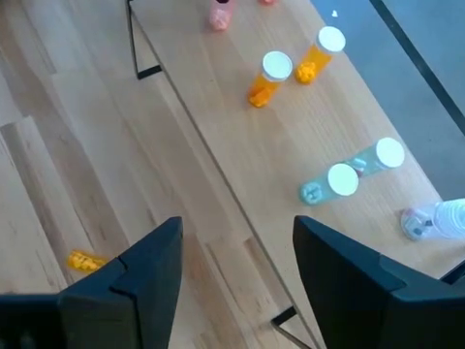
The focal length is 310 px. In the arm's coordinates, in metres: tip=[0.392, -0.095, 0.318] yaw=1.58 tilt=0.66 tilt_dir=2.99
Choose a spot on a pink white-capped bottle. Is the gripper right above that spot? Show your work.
Pink white-capped bottle: at (219, 15)
Going straight down, the gripper lands at: (192, 256)
Gap right in the image: about 0.015 m
Gap up in the image: about 0.244 m
Image right, in the arm's axes = (cos(yaw), sin(yaw)) = (cos(1.58), sin(1.58)) = (-0.009, 1.000)
Image up, in the arm's axes = (-sin(yaw), cos(yaw)) = (-1.000, -0.009)
Move = gap right * image right + gap up * image up = 0.015 * (-0.009, 1.000) + 0.244 * (-1.000, -0.009) = (-0.244, 0.013) m
Goal = tip + move = (0.392, -0.095) + (-0.244, 0.013) = (0.148, -0.082) m
Length of the move = sqrt((-0.244)^2 + 0.013^2) = 0.244 m
Lined up (within 0.02 m)? 0.244 >= 0.02, so no
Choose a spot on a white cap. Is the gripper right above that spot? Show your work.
White cap: at (341, 174)
Going straight down, the gripper lands at: (192, 256)
Gap right in the image: about 0.107 m
Gap up in the image: about 0.057 m
Image right, in the arm's axes = (cos(yaw), sin(yaw)) = (cos(1.58), sin(1.58)) = (-0.009, 1.000)
Image up, in the arm's axes = (-sin(yaw), cos(yaw)) = (-1.000, -0.009)
Move = gap right * image right + gap up * image up = 0.107 * (-0.009, 1.000) + 0.057 * (-1.000, -0.009) = (-0.058, 0.106) m
Goal = tip + move = (0.392, -0.095) + (-0.058, 0.106) = (0.334, 0.011) m
Length of the move = sqrt((-0.058)^2 + 0.106^2) = 0.121 m
Lined up (within 0.02 m)? 0.121 >= 0.02, so no
